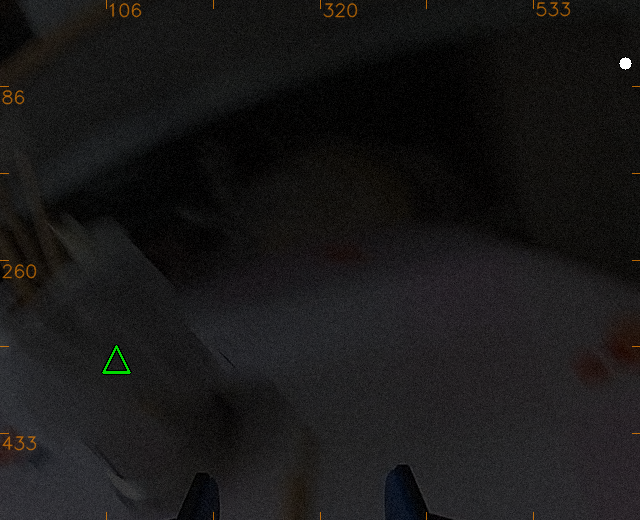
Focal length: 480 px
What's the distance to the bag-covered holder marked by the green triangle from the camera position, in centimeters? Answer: 24.1
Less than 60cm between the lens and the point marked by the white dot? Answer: Yes.
